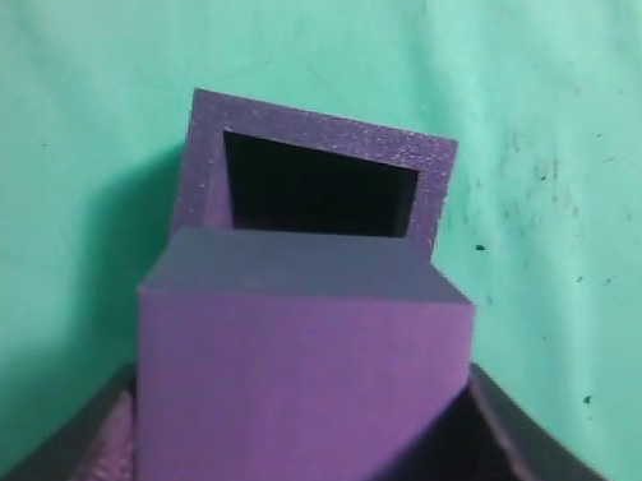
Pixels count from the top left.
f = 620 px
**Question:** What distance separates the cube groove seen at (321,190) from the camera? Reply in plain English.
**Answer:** Close to 0.256 meters.

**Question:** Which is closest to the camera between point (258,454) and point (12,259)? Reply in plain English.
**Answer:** That's point (258,454).

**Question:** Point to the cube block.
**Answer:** (304,408)

